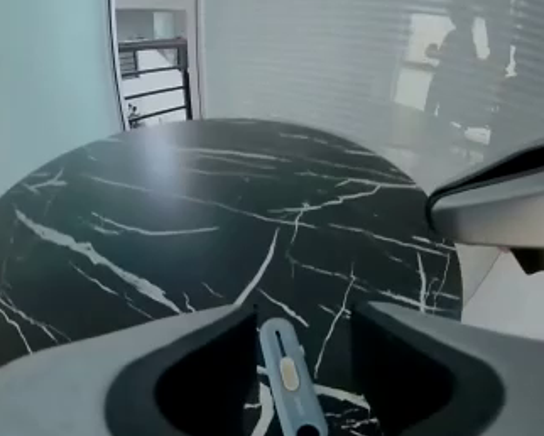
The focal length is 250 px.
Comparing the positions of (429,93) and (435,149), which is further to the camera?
(435,149)

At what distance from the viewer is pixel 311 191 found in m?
0.420

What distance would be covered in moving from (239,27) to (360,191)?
0.661m

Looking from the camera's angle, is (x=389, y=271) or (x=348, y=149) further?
(x=348, y=149)

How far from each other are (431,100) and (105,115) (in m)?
1.768

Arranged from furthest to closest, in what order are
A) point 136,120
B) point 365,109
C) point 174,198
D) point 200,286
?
point 136,120 > point 365,109 > point 174,198 > point 200,286

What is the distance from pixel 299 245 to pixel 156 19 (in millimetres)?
4174

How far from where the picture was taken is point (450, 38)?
1.247ft

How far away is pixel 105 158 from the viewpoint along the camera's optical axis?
20.35 inches

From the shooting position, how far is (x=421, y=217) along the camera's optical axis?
36.1 cm

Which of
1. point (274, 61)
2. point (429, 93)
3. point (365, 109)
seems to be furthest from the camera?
point (274, 61)

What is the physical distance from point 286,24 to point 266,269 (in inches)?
25.98

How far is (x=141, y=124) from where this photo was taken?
1.956 metres

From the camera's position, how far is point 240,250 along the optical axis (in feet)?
1.029

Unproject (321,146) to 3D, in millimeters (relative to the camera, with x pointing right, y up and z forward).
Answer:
(116, 170, 577)

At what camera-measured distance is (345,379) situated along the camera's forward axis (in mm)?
193

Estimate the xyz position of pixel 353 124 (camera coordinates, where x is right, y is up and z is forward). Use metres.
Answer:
(0.215, 0.248, 0.622)

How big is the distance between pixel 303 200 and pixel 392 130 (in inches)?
14.00

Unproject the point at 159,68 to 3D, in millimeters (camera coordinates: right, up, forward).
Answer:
(-939, 1169, 1798)

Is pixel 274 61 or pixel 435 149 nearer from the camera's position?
pixel 435 149

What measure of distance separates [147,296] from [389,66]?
637 mm

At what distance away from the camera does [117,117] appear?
1507 millimetres

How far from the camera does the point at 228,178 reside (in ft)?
1.486
